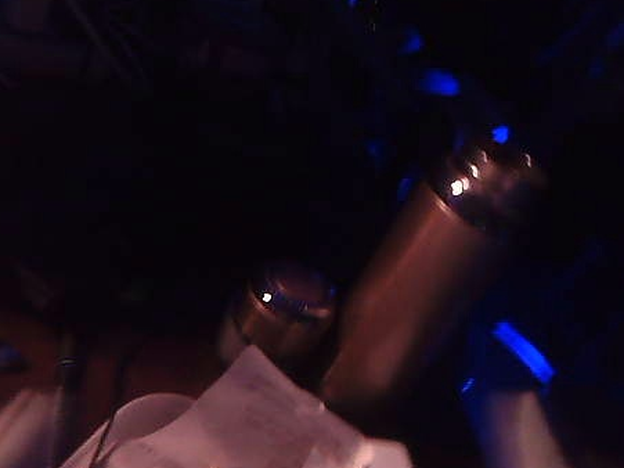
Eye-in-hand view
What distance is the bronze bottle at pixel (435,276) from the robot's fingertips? 299 mm
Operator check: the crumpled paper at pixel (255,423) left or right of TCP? left
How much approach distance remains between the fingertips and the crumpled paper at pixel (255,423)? 104 mm
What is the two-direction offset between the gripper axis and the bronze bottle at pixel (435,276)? right: 64 mm; down: 176 mm
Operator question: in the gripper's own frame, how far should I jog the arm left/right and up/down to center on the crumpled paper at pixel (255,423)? left: 27 mm; down: 142 mm
